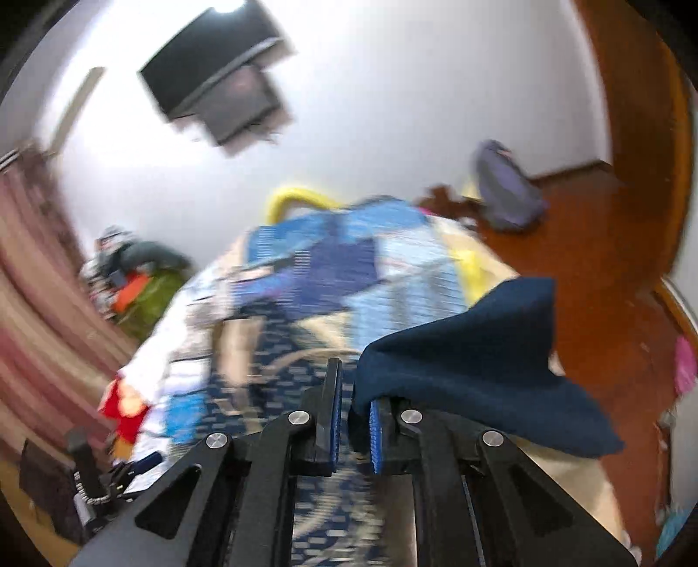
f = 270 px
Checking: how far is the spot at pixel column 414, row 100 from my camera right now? I'd say 1.034 metres.
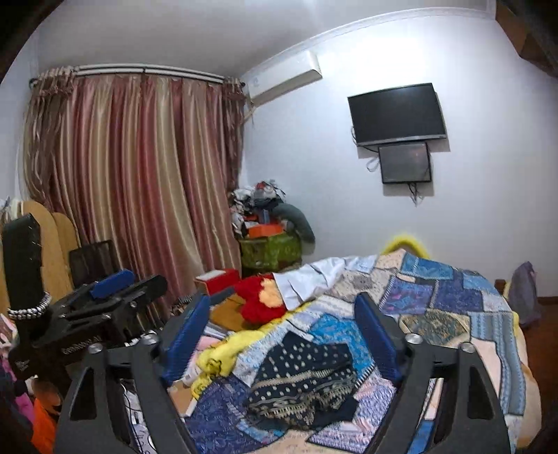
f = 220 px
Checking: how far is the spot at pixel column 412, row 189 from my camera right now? I'd say 1.378 metres.
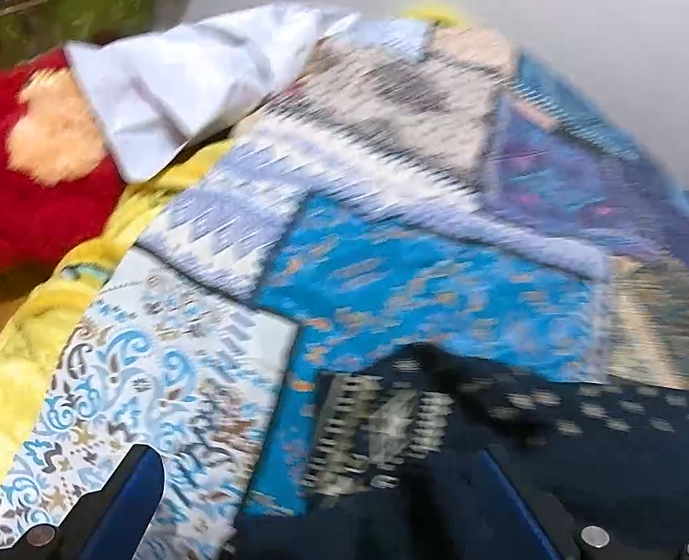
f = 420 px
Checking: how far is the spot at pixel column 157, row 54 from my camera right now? I'd say 0.393 metres.
